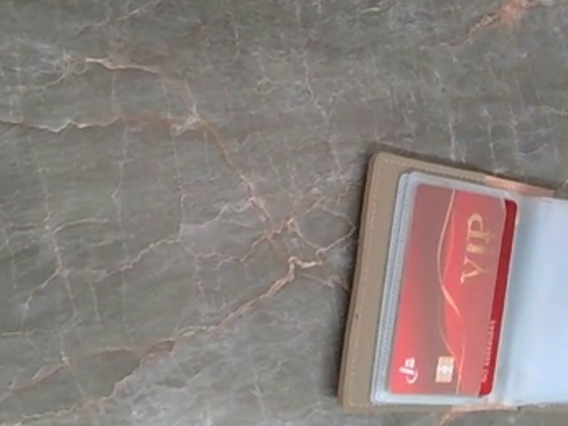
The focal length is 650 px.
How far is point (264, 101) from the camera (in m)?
0.240
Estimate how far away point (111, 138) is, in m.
0.218
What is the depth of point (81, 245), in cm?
21.7
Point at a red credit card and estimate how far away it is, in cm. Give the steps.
Location: (463, 231)
Opposite edges: (438, 393), (466, 191)
Span in the image = sqrt((466 - 438)^2 + (393 - 191)^2) = 204 px
Physical span: about 8.5 cm
Distance = focal length * physical span / span in the image = 650 * 8.5 / 204 = 27.1 cm
